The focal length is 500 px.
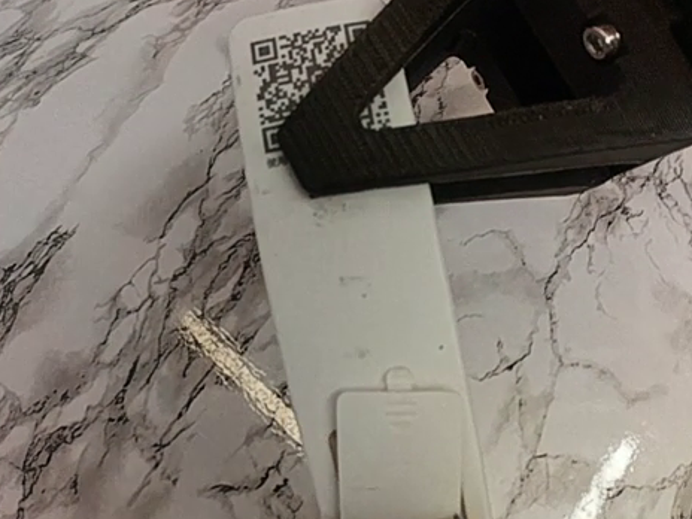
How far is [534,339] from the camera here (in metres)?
0.20

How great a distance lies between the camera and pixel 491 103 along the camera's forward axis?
0.13 m

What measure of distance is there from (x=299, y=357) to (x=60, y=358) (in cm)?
14.9

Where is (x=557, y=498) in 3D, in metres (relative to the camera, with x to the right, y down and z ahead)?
(0.081, 0.093, 0.169)

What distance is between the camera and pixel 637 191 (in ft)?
0.76

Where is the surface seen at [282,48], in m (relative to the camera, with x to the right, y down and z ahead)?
(-0.014, -0.043, 0.097)

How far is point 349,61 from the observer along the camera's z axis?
0.293 feet

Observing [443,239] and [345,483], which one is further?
[443,239]

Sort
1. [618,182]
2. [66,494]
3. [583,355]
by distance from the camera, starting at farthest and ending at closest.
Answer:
[618,182] > [583,355] > [66,494]

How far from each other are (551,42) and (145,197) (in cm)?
19.0

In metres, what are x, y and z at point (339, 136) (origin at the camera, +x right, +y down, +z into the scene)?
(-0.001, -0.022, 0.090)

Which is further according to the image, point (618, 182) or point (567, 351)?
point (618, 182)

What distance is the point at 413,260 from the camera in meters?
0.09

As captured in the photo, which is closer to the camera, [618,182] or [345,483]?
[345,483]

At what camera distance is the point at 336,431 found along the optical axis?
3.63 inches

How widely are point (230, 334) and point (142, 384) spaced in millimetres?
42

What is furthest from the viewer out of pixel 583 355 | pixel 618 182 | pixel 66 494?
pixel 618 182

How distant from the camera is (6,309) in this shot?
19.8cm

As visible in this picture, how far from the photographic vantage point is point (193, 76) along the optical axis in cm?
25.6

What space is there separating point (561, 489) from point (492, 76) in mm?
154

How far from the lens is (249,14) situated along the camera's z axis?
281mm

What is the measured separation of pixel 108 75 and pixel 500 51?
9.24 inches
